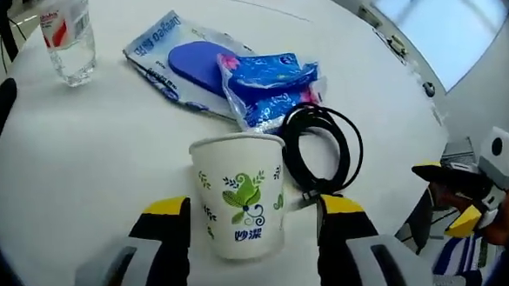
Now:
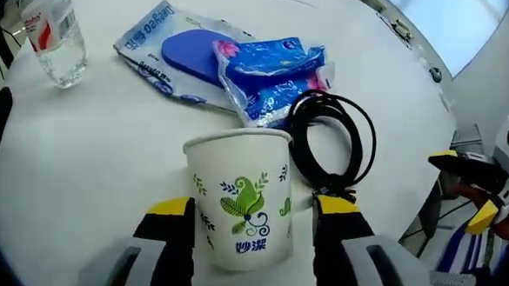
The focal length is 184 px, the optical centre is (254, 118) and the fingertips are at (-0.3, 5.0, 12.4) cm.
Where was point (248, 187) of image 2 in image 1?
[247, 182]
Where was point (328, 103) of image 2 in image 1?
[319, 114]
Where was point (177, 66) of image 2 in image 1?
[182, 75]
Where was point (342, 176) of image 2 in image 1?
[330, 181]
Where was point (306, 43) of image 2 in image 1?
[302, 59]
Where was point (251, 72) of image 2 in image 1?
[251, 84]
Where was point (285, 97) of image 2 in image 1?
[280, 108]
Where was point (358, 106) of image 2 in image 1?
[347, 118]
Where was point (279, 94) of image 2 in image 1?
[275, 105]
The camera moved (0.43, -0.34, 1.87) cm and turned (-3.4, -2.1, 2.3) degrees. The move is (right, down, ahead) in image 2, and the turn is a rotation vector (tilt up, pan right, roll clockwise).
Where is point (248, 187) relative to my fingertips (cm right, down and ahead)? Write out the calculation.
Match in image 1: (247, 182)
Lens distortion: small
With the camera's turn undone = (247, 182) rotated by (3.4, 2.1, -2.3) degrees = (256, 170)
Shift in y = 170 − 187 = -17 px
Pixels from centre = 170 − 118 = 52 px
Depth = (focal length × move down − pixels from centre × move ahead) / shift = (184 × (-0.34) − 52 × 1.87) / (-17) = (-62.56 − 97.24) / (-17) = -159.8 / (-17) = 9.4 cm
Right of the camera ≈ -0.3 cm
Down from the camera ≈ 3.7 cm
Offset = (right, down, depth) − fingertips = (-0.3, 3.7, 9.4) − (-0.3, 5.0, 12.4) = (0.0, -1.3, -3.0) cm
Would the fingertips close on that exact spot? maybe
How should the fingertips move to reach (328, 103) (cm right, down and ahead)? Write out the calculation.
Match in image 1: (319, 114)
Lens distortion: small
With the camera's turn undone = (319, 114) rotated by (3.4, 2.1, -2.3) degrees = (326, 100)
Shift in y = 100 − 103 = -3 px, too small to triangulate
Depth ≈ 19.9 cm
Right of the camera ≈ 8.5 cm
Down from the camera ≈ -1.8 cm
Offset = (right, down, depth) − fingertips = (8.5, -1.8, 19.9) − (-0.3, 5.0, 12.4) = (8.8, -6.8, 7.5) cm
Would the fingertips close on that exact spot? no
